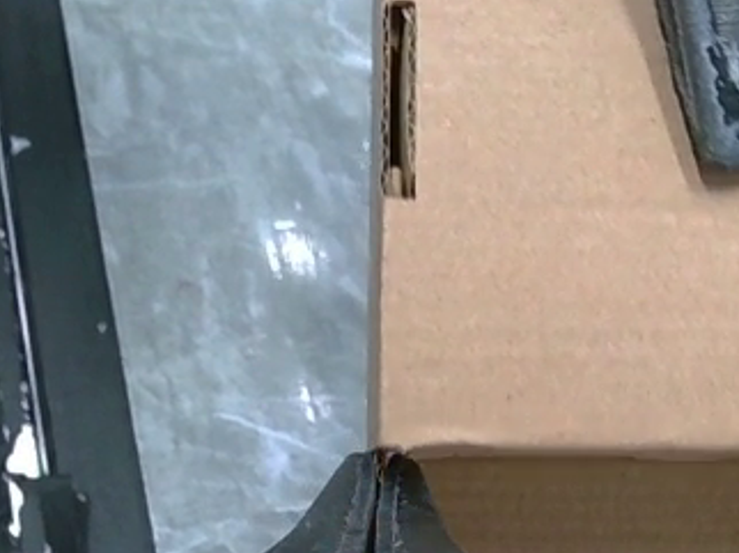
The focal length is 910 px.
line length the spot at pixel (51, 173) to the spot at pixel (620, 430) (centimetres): 31
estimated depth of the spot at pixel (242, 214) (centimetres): 38
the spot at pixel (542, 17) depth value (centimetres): 14
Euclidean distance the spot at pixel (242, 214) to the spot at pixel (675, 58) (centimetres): 27
